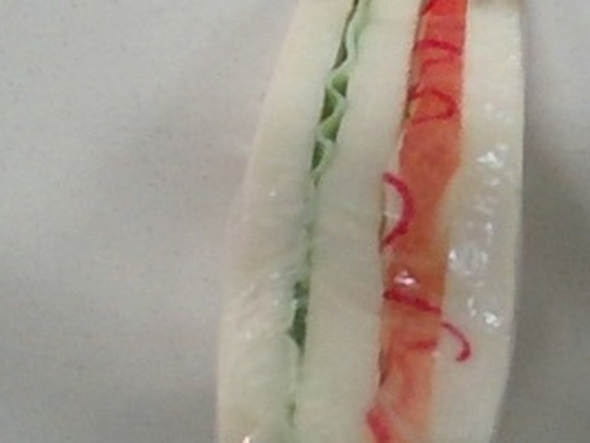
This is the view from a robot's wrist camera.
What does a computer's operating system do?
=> It manages the hardware and lets other programs run on the computer.
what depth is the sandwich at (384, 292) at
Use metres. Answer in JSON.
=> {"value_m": 0.138}
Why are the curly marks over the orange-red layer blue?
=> The curly marks aren't blue; they are red.
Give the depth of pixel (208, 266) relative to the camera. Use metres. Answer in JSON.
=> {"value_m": 0.217}
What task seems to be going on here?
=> Possibly handling a wrapped sandwich
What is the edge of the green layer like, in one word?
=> Wavy
